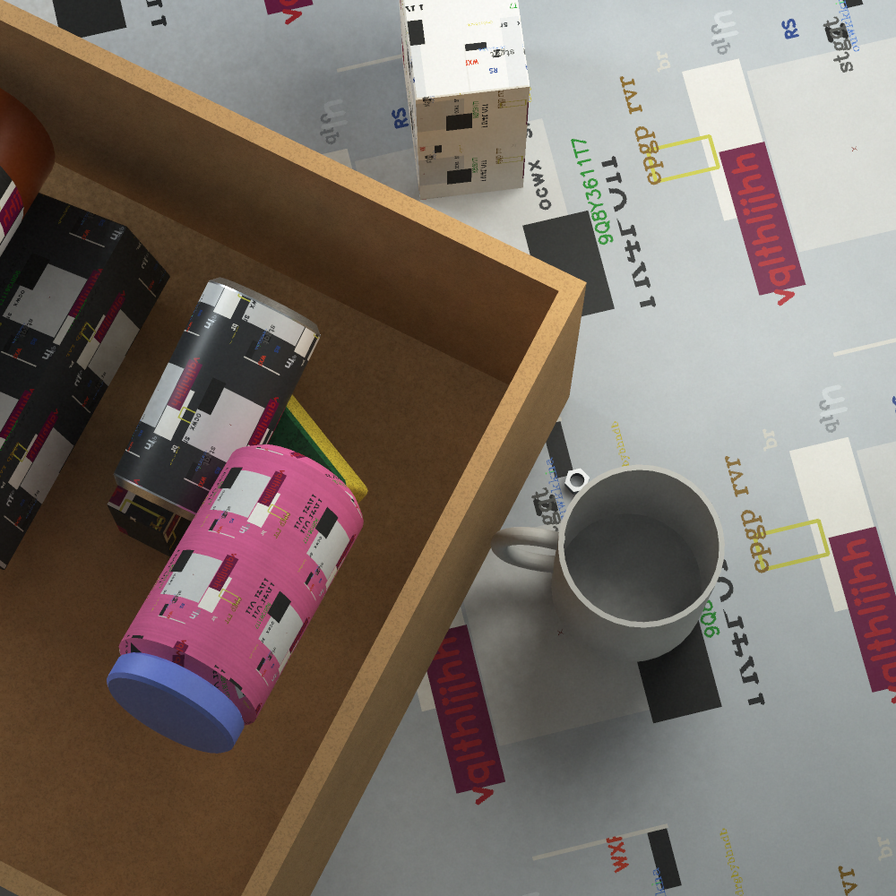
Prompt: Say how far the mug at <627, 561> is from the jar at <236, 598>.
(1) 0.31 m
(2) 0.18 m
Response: 1

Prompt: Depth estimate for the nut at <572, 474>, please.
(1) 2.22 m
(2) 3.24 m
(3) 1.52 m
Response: 3

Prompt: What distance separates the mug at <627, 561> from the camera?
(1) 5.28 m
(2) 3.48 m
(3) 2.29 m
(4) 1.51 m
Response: 4

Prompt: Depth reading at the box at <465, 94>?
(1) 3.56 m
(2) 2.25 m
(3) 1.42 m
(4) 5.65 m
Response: 3

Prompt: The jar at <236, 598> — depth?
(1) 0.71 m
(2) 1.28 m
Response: 2

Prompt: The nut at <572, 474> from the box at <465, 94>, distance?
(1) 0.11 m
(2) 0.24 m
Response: 2

